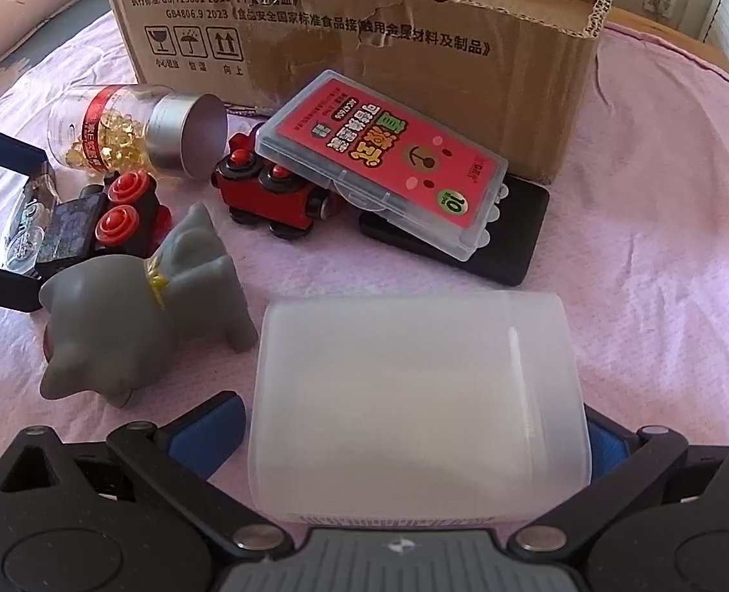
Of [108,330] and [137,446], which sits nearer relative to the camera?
[137,446]

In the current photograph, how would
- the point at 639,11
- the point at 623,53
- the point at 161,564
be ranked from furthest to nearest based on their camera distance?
the point at 639,11, the point at 623,53, the point at 161,564

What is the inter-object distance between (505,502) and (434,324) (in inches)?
1.77

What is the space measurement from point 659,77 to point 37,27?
848 millimetres

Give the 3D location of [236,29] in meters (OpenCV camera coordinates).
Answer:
(-0.061, -0.123, 0.193)

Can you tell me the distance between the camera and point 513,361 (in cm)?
10.6

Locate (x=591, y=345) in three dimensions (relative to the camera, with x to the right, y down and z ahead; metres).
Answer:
(0.082, 0.019, 0.161)

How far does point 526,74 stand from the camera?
154mm

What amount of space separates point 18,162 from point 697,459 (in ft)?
1.050

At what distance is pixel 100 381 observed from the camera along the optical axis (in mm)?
126

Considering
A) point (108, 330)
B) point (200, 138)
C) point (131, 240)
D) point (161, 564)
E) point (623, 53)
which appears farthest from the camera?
point (623, 53)

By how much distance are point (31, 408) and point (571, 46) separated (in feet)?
0.800

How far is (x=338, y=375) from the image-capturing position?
0.112 metres

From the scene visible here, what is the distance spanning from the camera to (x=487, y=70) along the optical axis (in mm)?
160

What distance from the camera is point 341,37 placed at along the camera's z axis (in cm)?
17.6

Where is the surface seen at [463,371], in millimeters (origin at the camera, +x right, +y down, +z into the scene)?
(22, 17, 107)

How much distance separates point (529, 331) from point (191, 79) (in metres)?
0.224

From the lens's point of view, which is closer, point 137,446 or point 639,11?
point 137,446

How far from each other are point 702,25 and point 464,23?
1260 mm

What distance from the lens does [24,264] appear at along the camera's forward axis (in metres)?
0.183

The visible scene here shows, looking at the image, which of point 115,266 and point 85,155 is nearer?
point 115,266

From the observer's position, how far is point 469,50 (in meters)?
0.157

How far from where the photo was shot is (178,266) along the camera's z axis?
0.139 meters
